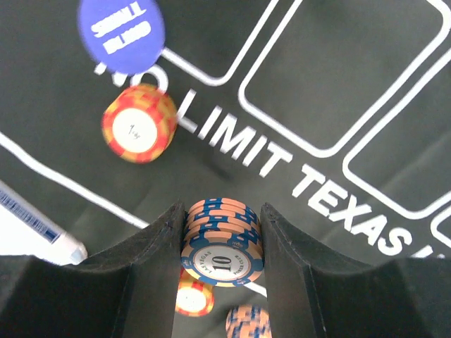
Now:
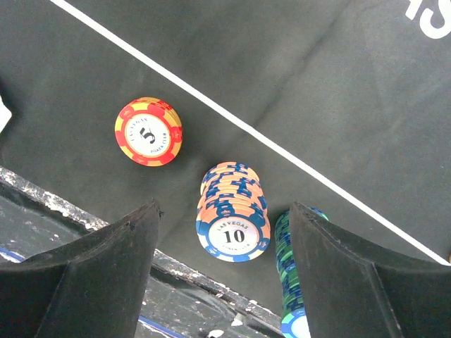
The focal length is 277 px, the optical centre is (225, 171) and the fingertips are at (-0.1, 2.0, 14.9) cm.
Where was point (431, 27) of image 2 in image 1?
[385, 247]
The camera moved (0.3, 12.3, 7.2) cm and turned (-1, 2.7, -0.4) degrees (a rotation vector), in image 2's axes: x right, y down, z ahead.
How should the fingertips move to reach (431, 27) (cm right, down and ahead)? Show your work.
In image 1: (385, 247)
Lens distortion: small
Corrected for the turn = (385, 247) rotated by (1, -2.7, 0.4) degrees = (367, 241)
Parallax in y = 241 - 27 = 214 px
Pixels from centre = 241 - 171 = 70 px
Depth = (focal length * move down - pixels from centre * move ahead) / parallax = (277 * 12.3 - 70 * 7.2) / 214 = (3407.1 - 504) / 214 = 2903.1 / 214 = 13.6 cm
Right of the camera: about 10.2 cm
Down from the camera: about -7.2 cm
From the fingertips = (right, down, depth) - fingertips = (10.2, -7.2, 13.6) - (-0.1, 2.0, 14.9) = (10.3, -9.2, -1.3) cm
Between the fingers? no
